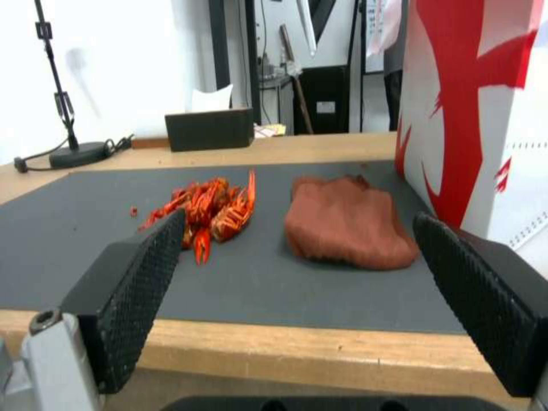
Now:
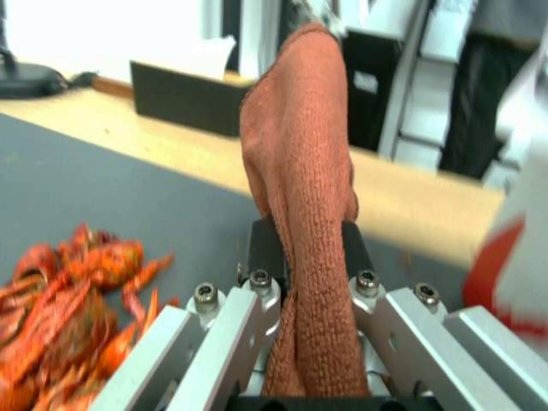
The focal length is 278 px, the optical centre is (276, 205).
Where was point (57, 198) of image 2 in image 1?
[156, 190]
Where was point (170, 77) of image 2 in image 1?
[197, 117]
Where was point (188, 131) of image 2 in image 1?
[212, 151]
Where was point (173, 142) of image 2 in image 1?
[206, 157]
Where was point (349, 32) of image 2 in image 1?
[302, 69]
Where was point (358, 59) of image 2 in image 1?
[316, 92]
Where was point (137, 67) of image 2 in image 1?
[171, 118]
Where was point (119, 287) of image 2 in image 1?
[221, 195]
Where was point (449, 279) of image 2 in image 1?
[389, 164]
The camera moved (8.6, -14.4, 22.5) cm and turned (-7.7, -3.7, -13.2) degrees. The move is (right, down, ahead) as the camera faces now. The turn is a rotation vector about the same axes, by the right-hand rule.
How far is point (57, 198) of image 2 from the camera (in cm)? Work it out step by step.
In image 1: (156, 190)
Lens distortion: small
Corrected for the turn = (156, 190) rotated by (7.7, 3.7, 13.2) degrees = (185, 128)
Disparity in x = 185 − 57 = 128 px
Pixels from centre = 185 − 276 = -91 px
Depth = (focal length × move right − pixels from centre × move ahead) / disparity = (278 × 8.6 − (-91) × 22.5) / 128 = (2390.8 − (-2047.5)) / 128 = 4438.3 / 128 = 34.7 cm
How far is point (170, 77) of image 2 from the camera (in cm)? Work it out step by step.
In image 1: (197, 117)
Lens distortion: small, but non-square pixels can throw off triangulation
Depth by eye ≈ 51.4 cm
